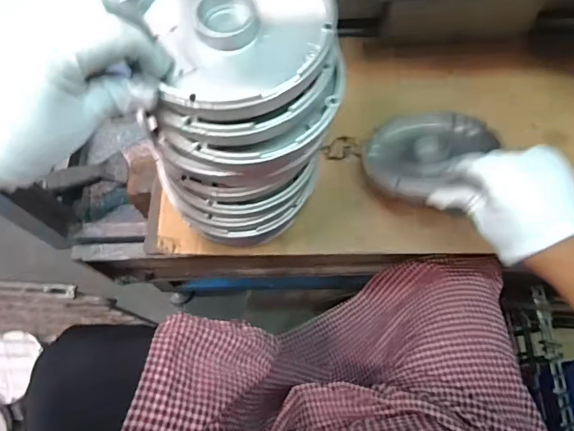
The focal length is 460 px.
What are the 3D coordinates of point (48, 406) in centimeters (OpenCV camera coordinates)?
(-23.1, 18.3, 44.5)

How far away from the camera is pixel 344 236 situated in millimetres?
505

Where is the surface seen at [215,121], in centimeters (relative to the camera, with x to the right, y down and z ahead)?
(-4.6, -6.0, 28.6)

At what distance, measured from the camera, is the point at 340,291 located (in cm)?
117.2

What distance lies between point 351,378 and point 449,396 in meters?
0.211

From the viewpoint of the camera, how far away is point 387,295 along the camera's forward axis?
735 millimetres

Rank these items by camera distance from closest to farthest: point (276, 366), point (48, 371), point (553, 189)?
point (553, 189)
point (48, 371)
point (276, 366)

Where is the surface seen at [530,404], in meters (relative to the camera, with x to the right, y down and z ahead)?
(0.285, 0.220, 0.555)

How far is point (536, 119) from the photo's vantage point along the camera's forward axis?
0.548m

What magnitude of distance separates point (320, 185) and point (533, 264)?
0.741 feet

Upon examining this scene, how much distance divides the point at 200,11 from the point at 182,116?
0.071m

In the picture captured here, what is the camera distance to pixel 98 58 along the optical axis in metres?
0.242

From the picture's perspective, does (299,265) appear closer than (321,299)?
Yes

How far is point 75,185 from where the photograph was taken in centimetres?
63.1

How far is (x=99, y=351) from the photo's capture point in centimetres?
51.6

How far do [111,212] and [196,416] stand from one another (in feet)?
1.170

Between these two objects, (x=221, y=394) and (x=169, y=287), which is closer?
(x=221, y=394)

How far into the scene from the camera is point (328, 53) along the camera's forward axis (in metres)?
0.290

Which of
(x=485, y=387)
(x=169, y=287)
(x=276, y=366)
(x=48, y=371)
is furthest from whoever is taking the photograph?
(x=169, y=287)

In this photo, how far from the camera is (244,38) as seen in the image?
0.300 meters

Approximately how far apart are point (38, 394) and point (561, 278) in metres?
0.483

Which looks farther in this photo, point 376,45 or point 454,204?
point 376,45

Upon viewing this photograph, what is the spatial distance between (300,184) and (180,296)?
979mm
